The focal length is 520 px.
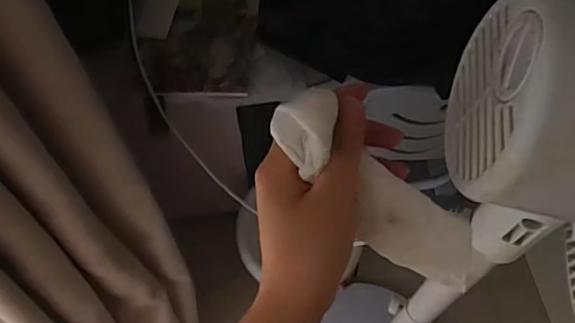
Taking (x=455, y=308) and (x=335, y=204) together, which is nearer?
(x=335, y=204)

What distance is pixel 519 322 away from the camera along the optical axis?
121.5 centimetres

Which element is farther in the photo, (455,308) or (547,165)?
(455,308)

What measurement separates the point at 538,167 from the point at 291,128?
0.12 m

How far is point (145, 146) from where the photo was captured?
80.0 centimetres

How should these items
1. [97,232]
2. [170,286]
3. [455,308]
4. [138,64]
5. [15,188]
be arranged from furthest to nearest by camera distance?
[455,308], [170,286], [138,64], [97,232], [15,188]

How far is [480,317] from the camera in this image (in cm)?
122.6

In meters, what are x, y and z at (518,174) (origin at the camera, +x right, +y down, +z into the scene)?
(0.099, 0.006, 0.224)

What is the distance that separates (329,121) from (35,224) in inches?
18.28

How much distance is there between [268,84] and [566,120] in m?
0.58

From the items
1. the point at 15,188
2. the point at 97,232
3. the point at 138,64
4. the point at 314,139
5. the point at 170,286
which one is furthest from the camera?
the point at 170,286

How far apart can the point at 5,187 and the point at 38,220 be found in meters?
0.07

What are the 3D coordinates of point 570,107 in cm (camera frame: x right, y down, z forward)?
(11.1, -2.1, 20.6)

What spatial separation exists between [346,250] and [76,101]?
0.41 metres

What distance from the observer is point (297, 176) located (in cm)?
26.9

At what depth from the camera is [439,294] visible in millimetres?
638

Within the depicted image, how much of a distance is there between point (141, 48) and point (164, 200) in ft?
0.79

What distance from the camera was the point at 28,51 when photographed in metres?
0.49

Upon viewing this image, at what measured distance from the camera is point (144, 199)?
29.74 inches

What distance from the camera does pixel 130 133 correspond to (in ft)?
2.60

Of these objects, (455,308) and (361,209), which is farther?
(455,308)

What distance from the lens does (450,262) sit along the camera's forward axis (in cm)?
28.3

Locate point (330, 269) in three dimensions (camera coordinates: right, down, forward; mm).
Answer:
(22, 55, 264)
